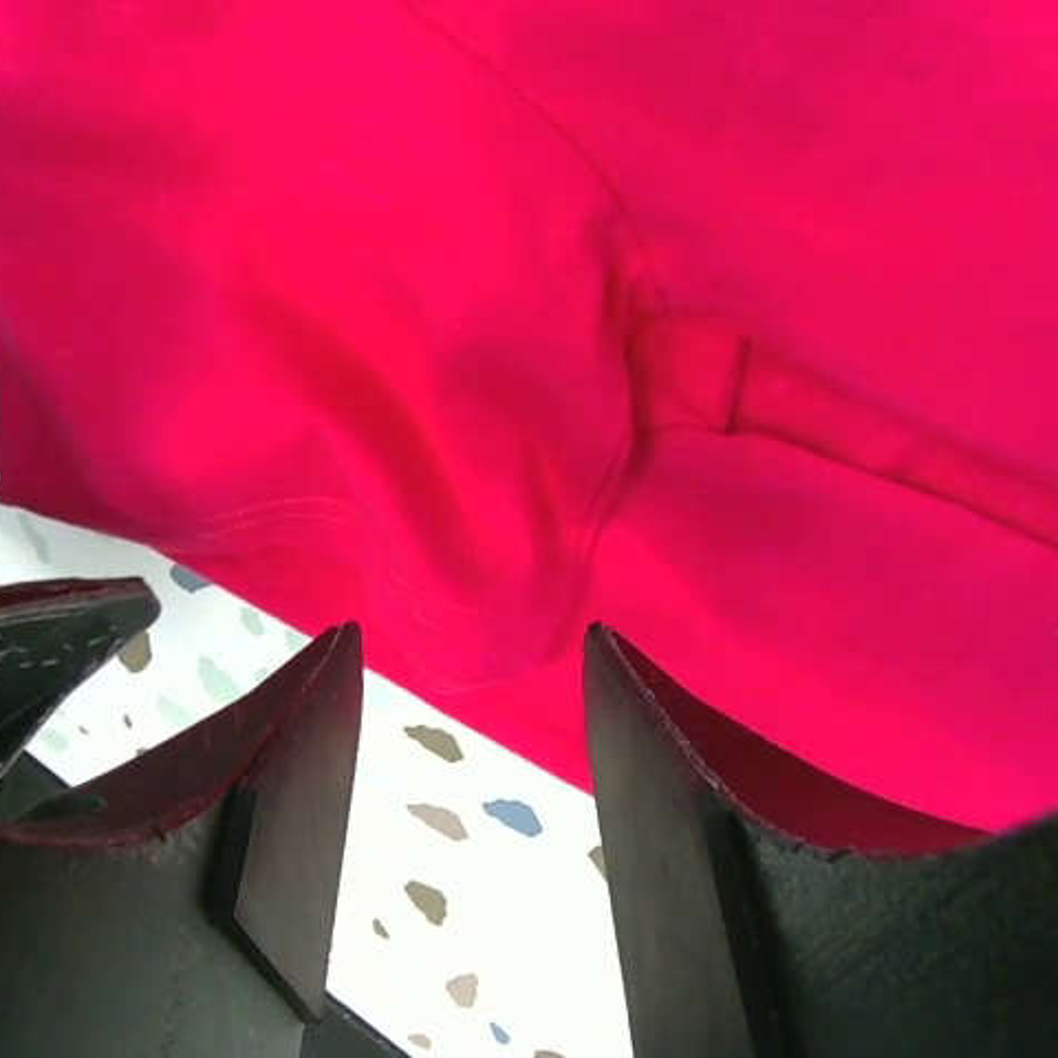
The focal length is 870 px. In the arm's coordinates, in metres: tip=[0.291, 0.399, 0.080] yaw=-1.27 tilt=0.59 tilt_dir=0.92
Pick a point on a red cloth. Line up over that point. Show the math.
Red cloth: at (721, 329)
Where the gripper would land: (558, 536)
Gap right in the picture ≈ 0.031 m
Gap up in the picture ≈ 0.047 m
Picture right, in the arm's axes = (cos(yaw), sin(yaw)) = (cos(-1.27), sin(-1.27)) = (0.296, -0.955)
Picture up, in the arm's axes = (-sin(yaw), cos(yaw)) = (0.955, 0.296)
Move = gap right × picture right + gap up × picture up = 0.031 × (0.296, -0.955) + 0.047 × (0.955, 0.296) = (0.054, -0.016) m
Target = tip + move = (0.291, 0.399) + (0.054, -0.016) = (0.345, 0.383) m
Length of the move = √(0.054² + (-0.016)²) = 0.056 m
Lined up before the move (within 0.02 m)? 0.056 ≥ 0.02, so no
